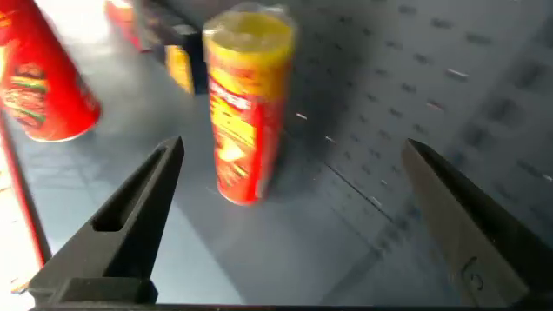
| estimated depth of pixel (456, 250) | 0.08 m. |
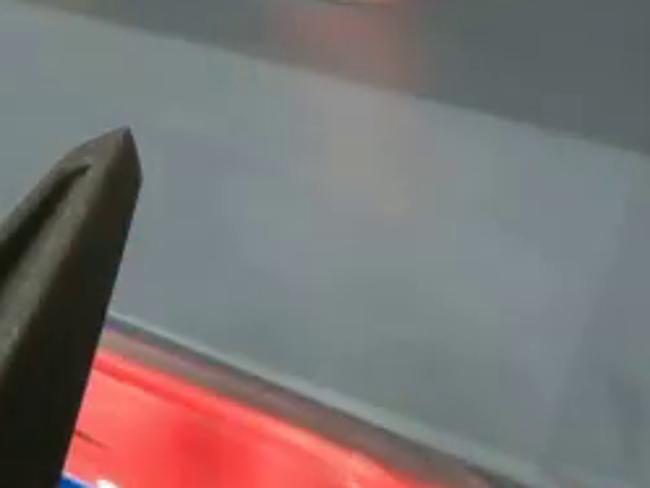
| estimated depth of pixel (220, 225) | 0.32 m. |
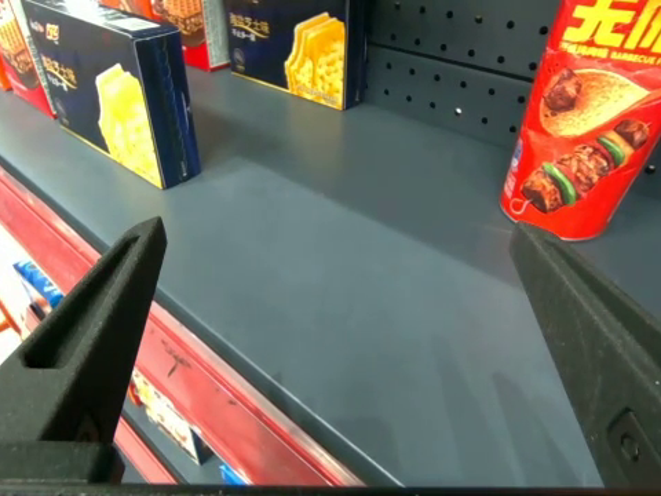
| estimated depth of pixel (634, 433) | 0.08 m. |
